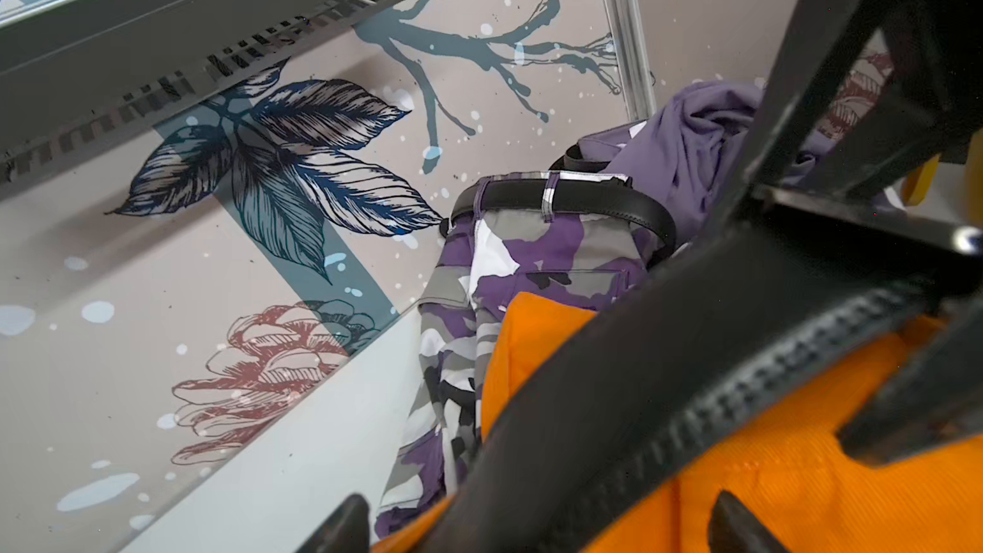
Depth-wise, along the approach, the black belt at (605, 198) lies in front of the fingers by 14.1 in.
Laterally, the black belt at (605, 198) lies away from the gripper tips by 2.8 in to the right.
